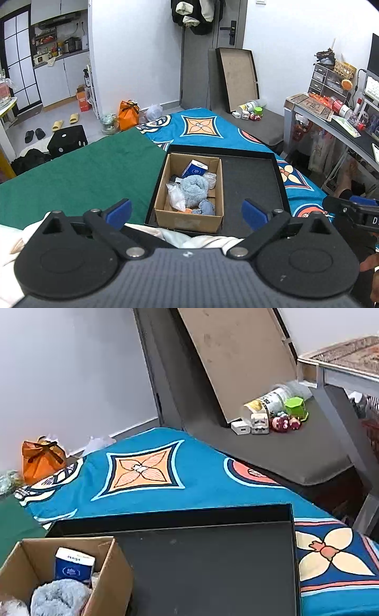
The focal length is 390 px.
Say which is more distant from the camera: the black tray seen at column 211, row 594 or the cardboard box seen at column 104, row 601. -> the black tray
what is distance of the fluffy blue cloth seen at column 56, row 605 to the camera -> 43.3 cm
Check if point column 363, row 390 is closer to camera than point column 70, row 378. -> yes
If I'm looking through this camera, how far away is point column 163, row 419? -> 211.2 cm
